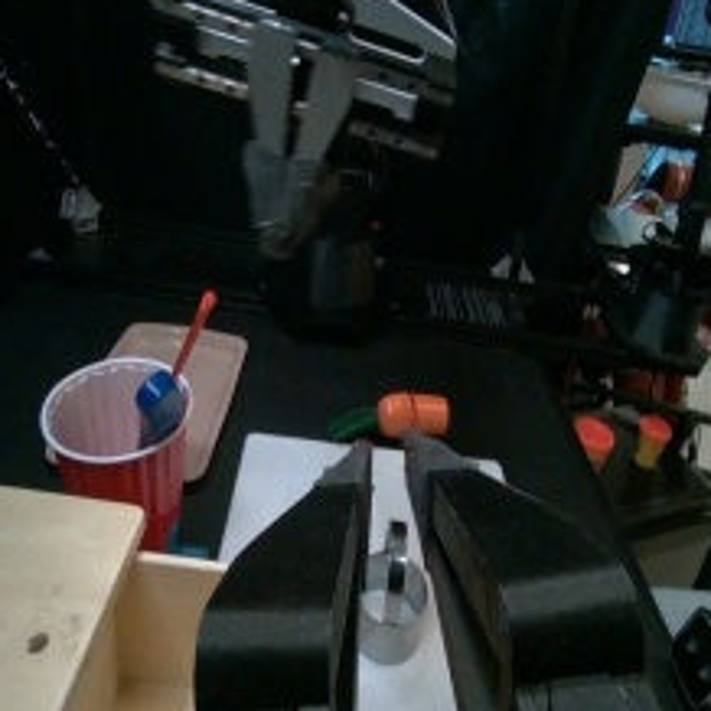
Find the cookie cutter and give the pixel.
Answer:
(389, 601)

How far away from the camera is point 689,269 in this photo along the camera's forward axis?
2.208ft

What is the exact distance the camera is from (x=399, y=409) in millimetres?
513

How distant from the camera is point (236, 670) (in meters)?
0.069

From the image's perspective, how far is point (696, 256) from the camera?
0.669 m

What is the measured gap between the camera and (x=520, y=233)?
2.777 feet

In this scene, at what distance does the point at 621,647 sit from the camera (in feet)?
0.224

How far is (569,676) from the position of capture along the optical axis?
0.068 meters
